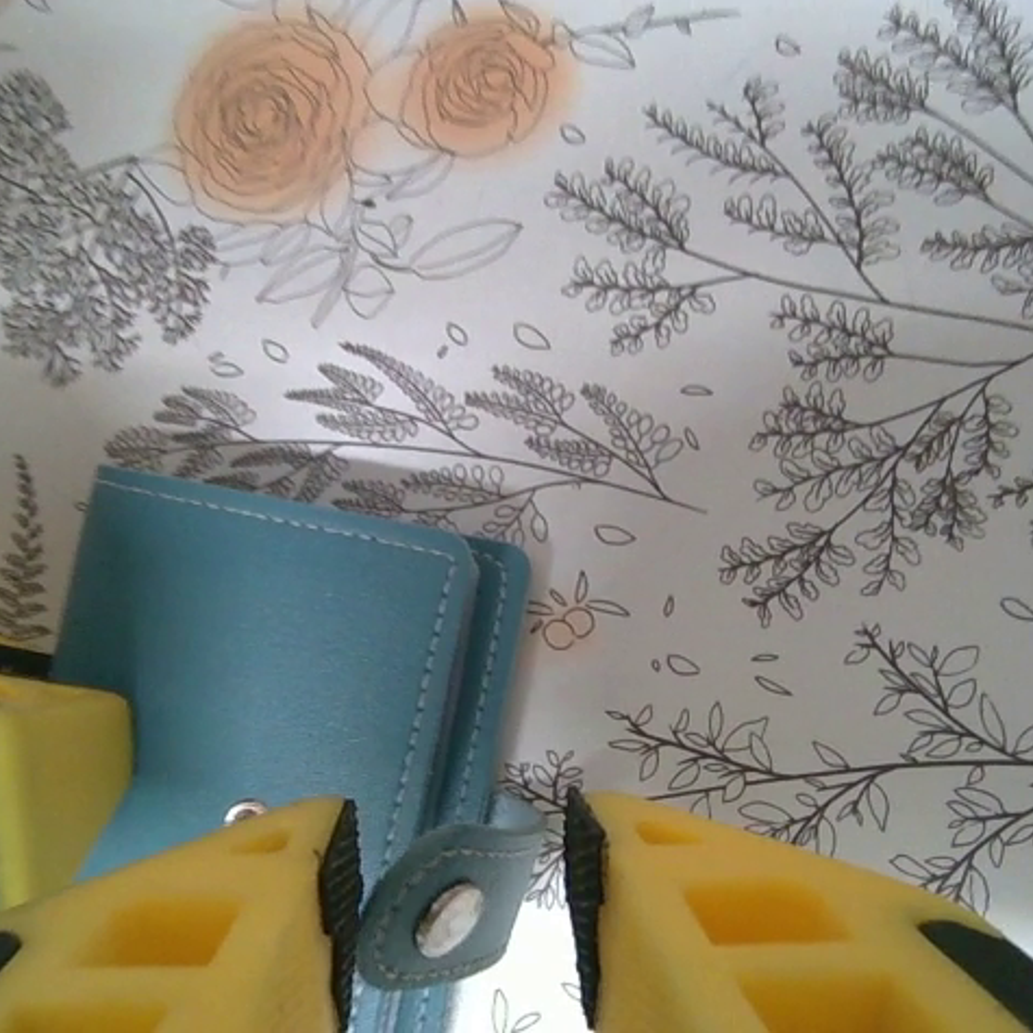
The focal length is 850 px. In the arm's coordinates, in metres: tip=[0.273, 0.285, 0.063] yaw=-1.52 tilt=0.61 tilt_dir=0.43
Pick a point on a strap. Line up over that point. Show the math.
Strap: pixel (442, 907)
Where the gripper would land: (534, 760)
Offset right in the picture ≈ -0.009 m
Offset up in the picture ≈ -0.015 m
Picture right, in the arm's axes = (cos(yaw), sin(yaw)) = (cos(-1.52), sin(-1.52)) = (0.051, -0.999)
Picture up, in the arm's axes = (-sin(yaw), cos(yaw)) = (0.999, 0.051)
Move = offset right · picture right + offset up · picture up = -0.009 · (0.051, -0.999) + (-0.015) · (0.999, 0.051) = (-0.015, 0.008) m
New position = tip + move = (0.273, 0.285) + (-0.015, 0.008) = (0.258, 0.293) m
Length of the move = √((-0.015)² + 0.008²) = 0.017 m
Lined up already (within 0.02 m)? 0.017 < 0.02, so yes
